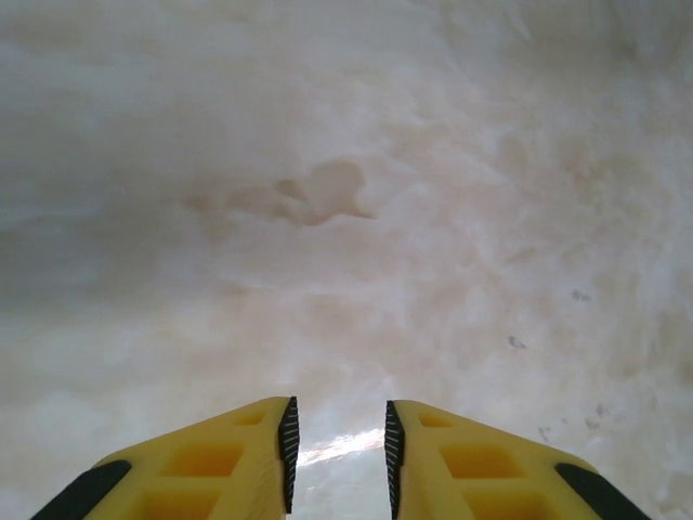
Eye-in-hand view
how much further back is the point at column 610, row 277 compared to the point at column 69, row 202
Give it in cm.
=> About 10.4 cm
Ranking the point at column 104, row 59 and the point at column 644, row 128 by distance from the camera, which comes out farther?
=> The point at column 644, row 128
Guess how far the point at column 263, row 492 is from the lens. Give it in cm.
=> About 6.6 cm
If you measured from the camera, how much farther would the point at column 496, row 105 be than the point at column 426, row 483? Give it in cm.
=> About 15.6 cm
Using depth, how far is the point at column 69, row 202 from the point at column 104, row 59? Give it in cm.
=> About 5.3 cm
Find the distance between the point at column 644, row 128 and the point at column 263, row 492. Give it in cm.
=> About 30.5 cm
